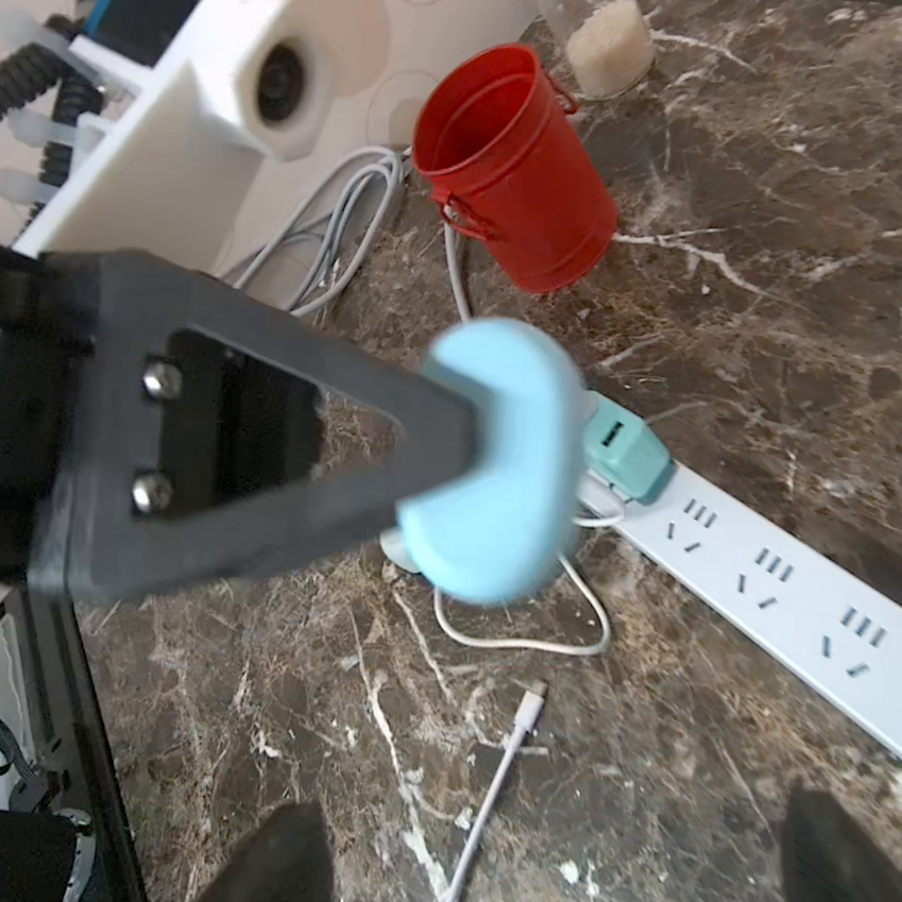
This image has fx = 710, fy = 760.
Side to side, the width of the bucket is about 9.6 cm.
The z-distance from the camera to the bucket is 43.0 cm.
